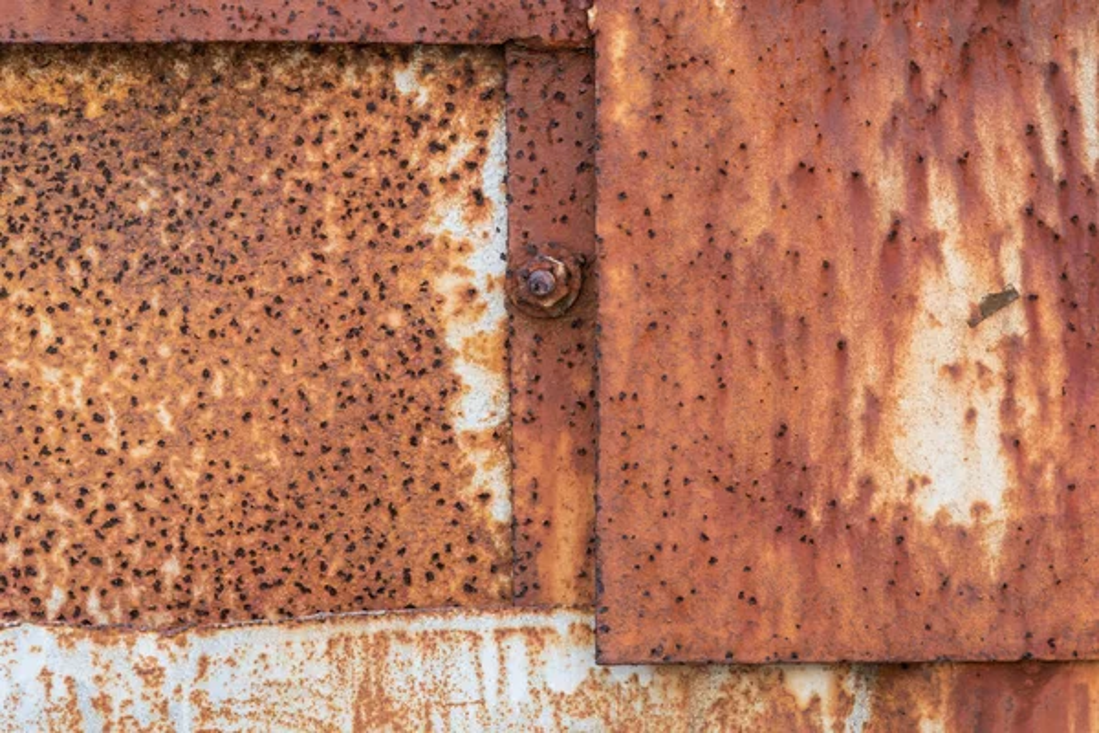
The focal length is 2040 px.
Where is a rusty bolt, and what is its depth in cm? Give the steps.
Pixel: (546, 283)
Edge pixels: (515, 308), (581, 257)
Size in the image = √((581 − 515)² + (308 − 257)²) = 83 px
True size ≈ 2.9 cm
Depth = focal length × true size / size in the image = 2040 × 2.9 / 83 = 71.3 cm
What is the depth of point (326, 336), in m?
0.717
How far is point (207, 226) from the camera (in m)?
0.719
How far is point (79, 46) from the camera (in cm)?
71.9
